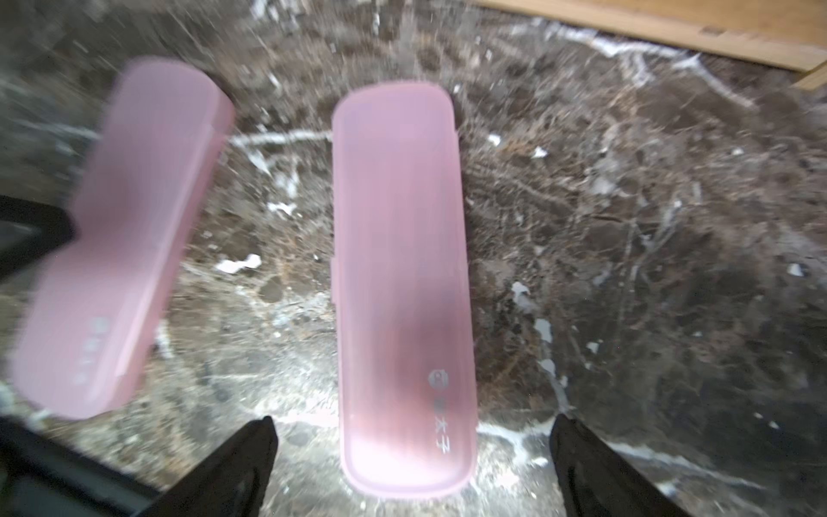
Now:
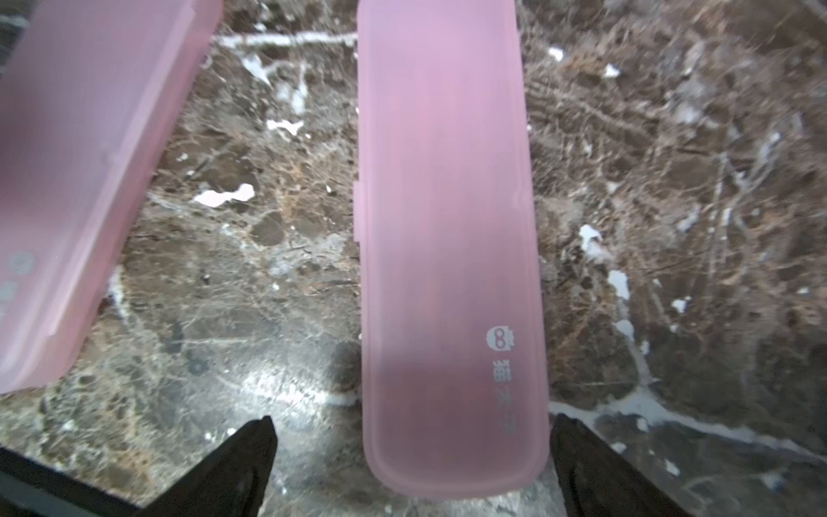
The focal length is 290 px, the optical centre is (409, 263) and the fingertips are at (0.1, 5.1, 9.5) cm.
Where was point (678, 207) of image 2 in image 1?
[594, 266]
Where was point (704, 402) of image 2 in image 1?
[612, 425]
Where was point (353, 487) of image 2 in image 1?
[337, 488]
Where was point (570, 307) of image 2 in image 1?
[503, 349]
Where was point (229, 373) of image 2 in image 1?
[245, 401]
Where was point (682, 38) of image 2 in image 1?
[600, 121]
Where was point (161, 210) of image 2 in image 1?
[193, 276]
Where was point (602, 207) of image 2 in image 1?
[530, 266]
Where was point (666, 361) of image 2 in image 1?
[581, 392]
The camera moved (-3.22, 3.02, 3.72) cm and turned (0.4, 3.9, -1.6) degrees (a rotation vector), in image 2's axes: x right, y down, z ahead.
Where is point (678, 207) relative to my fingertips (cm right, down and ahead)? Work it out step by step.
Match in image 1: (594, 266)
Lens distortion: small
Corrected for the turn = (594, 266) rotated by (-0.4, -3.9, 1.6) degrees = (567, 273)
Disparity in x = 567 - 678 = -111 px
Pixels from centre = 567 - 409 = 158 px
Depth = (focal length × move right - pixels from centre × move ahead) / disparity = (290 × (-3.22) - 158 × 3.72) / (-111) = (-933.8 - 587.76) / (-111) = -1521.56 / (-111) = 13.7 cm
Right of the camera ≈ 12.8 cm
Down from the camera ≈ -2.5 cm
Offset = (right, down, depth) - fingertips = (12.8, -2.5, 13.7) - (0.1, 5.1, 9.5) = (12.7, -7.6, 4.2) cm
Is that point where the fingertips would close? no
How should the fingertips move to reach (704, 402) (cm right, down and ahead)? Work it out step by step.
Match in image 1: (612, 425)
Lens distortion: small
Corrected for the turn = (612, 425) rotated by (-0.4, -3.9, 1.6) degrees = (580, 426)
Disparity in x = 580 - 704 = -124 px
Pixels from centre = 580 - 409 = 171 px
Depth = (focal length × move right - pixels from centre × move ahead) / disparity = (290 × (-3.22) - 171 × 3.72) / (-124) = (-933.8 - 636.12) / (-124) = -1569.92 / (-124) = 12.7 cm
Right of the camera ≈ 13.0 cm
Down from the camera ≈ 5.7 cm
Offset = (right, down, depth) - fingertips = (13.0, 5.7, 12.7) - (0.1, 5.1, 9.5) = (12.9, 0.6, 3.2) cm
Is that point where the fingertips would close? no
